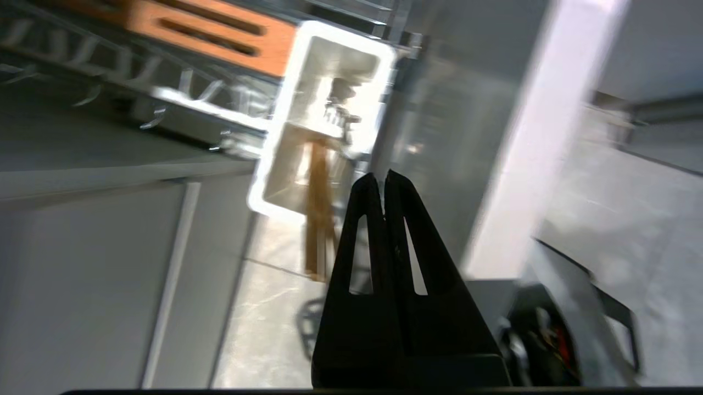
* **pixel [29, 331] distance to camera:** 28.5 cm.
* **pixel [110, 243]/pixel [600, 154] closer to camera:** Pixel [110, 243].
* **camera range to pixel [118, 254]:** 37.0 cm.
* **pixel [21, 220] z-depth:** 25.6 cm.
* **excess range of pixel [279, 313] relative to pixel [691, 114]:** 35.0 cm.
